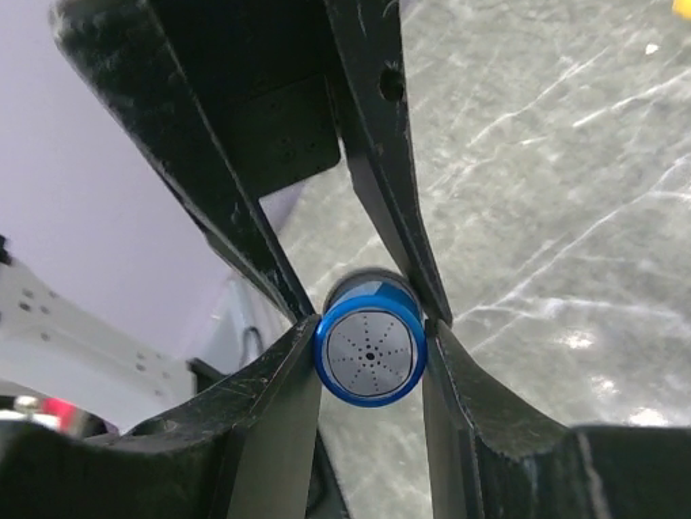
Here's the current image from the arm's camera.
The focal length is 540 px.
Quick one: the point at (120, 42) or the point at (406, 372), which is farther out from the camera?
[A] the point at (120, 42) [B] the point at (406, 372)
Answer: [A]
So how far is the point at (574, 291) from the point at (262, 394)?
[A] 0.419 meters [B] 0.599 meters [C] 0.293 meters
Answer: [C]
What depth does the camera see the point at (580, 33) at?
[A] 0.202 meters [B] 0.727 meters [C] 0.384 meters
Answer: [C]
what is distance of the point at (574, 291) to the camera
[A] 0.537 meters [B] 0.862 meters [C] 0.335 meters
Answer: [C]
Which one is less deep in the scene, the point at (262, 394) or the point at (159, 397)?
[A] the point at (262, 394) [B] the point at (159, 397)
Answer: [A]
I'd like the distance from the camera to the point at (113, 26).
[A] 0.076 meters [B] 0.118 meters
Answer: [B]
